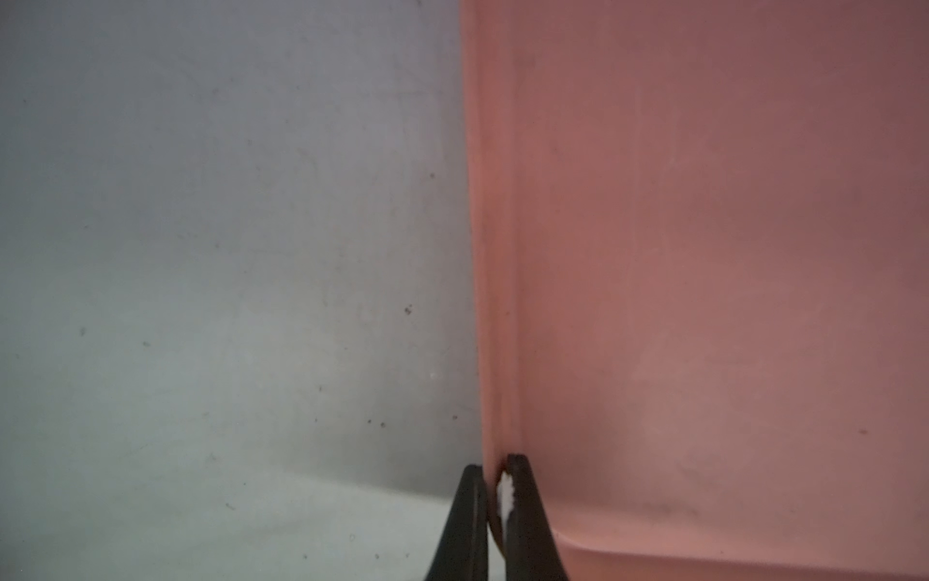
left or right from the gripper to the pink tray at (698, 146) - right
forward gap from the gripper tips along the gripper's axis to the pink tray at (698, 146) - 0.019m
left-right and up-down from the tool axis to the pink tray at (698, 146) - right by 0.051m; up by 0.082m
